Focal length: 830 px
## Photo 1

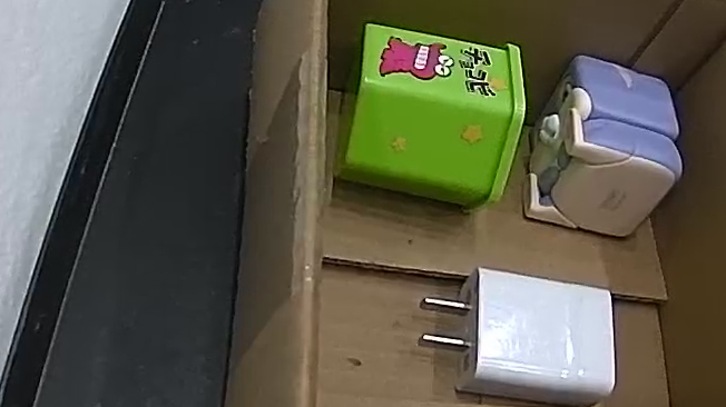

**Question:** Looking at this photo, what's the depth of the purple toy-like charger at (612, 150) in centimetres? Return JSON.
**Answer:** {"estimate_cm": 24.9}

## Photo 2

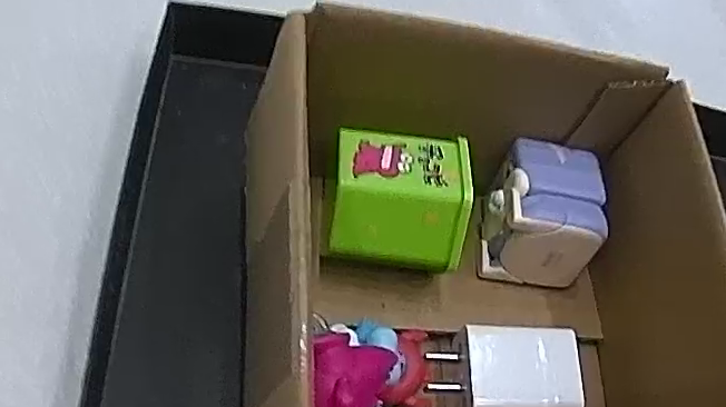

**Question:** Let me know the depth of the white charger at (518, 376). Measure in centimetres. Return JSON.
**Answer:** {"estimate_cm": 30.2}

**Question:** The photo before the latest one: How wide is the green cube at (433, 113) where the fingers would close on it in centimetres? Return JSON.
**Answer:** {"estimate_cm": 5.1}

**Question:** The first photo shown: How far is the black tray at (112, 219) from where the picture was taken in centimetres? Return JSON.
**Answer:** {"estimate_cm": 26.1}

